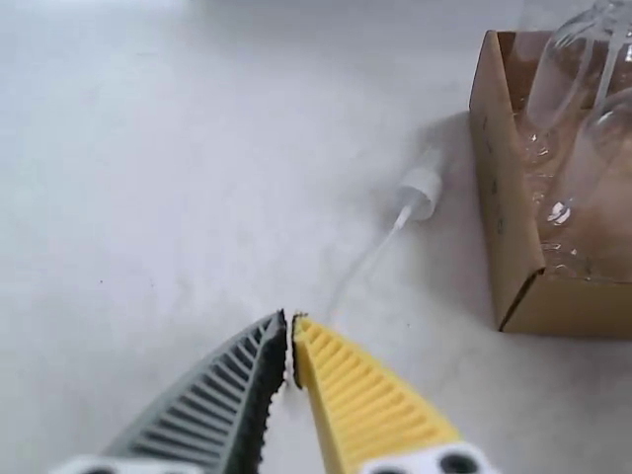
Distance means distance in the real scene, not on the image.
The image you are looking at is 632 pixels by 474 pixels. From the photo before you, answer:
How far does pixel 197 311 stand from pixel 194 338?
1.3cm

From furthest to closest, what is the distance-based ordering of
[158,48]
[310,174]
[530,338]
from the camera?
[158,48] > [310,174] > [530,338]

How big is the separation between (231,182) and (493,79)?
0.15 meters

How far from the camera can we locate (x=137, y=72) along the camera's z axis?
0.33 meters

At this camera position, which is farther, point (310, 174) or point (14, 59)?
point (14, 59)

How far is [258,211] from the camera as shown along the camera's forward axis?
0.24 m

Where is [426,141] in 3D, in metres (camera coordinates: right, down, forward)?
(0.064, -0.057, 0.262)

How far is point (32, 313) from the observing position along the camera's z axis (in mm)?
221

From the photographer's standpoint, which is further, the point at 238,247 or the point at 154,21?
the point at 154,21

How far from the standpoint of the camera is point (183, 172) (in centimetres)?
26.6

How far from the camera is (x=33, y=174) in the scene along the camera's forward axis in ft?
0.91

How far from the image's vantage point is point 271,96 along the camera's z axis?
299 mm

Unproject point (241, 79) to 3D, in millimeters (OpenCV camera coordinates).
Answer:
(-54, -112, 313)

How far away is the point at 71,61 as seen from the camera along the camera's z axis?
346mm

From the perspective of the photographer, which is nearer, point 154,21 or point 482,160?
point 482,160

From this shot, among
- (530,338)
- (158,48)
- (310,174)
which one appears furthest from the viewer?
(158,48)

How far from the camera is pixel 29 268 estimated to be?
23.7cm

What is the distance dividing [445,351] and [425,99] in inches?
6.52

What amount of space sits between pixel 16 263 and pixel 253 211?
0.13 meters

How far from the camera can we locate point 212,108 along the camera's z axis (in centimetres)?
29.7

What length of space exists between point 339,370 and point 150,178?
0.654 feet

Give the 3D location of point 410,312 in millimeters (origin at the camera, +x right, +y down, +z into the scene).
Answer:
(42, 33, 202)

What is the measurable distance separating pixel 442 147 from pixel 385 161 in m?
0.03
